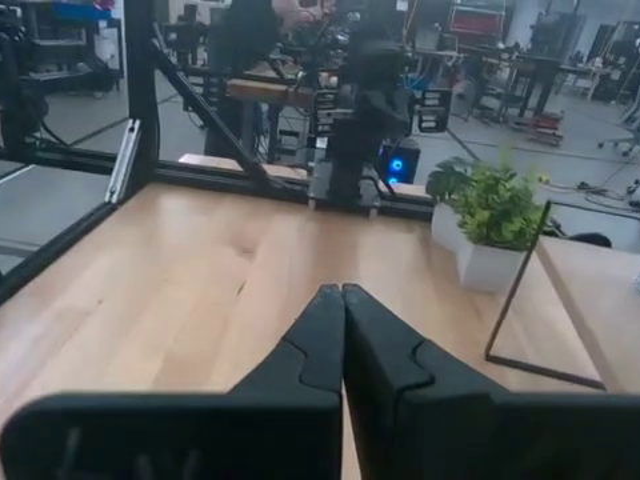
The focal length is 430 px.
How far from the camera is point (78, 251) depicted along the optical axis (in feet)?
1.727

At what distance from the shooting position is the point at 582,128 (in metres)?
4.243

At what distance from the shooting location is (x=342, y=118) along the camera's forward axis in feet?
1.883

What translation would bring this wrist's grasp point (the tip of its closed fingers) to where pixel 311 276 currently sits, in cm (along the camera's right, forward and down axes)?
(-1.6, 44.1, 2.8)

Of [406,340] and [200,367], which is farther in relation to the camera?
[200,367]

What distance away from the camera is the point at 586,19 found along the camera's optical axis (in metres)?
3.992

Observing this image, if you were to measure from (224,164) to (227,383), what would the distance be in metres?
0.526

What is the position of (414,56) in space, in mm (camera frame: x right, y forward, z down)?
(121, 570, -239)

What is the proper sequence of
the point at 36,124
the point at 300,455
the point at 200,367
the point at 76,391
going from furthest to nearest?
the point at 36,124, the point at 200,367, the point at 76,391, the point at 300,455

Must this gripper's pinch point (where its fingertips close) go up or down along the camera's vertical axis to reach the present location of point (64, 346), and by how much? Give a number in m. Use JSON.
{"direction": "down", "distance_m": 0.079}

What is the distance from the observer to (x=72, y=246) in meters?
0.545

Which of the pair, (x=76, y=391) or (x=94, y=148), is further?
(x=94, y=148)

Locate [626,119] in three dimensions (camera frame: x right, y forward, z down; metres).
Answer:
(2.835, 4.157, -1.121)

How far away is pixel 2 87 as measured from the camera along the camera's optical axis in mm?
702

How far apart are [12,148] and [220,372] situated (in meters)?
0.659

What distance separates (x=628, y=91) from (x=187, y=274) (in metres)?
5.033

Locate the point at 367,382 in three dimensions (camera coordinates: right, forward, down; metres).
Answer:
(0.008, 0.075, 0.024)

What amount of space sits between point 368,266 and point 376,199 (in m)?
0.192

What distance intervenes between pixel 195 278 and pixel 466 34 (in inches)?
170.74

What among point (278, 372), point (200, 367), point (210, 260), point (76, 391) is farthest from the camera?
point (210, 260)

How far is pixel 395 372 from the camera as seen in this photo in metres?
0.066

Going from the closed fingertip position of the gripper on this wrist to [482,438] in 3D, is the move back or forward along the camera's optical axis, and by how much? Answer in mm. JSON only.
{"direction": "back", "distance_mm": 69}

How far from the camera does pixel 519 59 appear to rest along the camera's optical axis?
4.152m

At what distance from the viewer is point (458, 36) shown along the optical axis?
4.088 meters

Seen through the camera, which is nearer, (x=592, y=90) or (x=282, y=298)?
(x=282, y=298)

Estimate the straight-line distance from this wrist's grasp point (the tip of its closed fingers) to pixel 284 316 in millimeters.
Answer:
369

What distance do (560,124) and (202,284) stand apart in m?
4.693
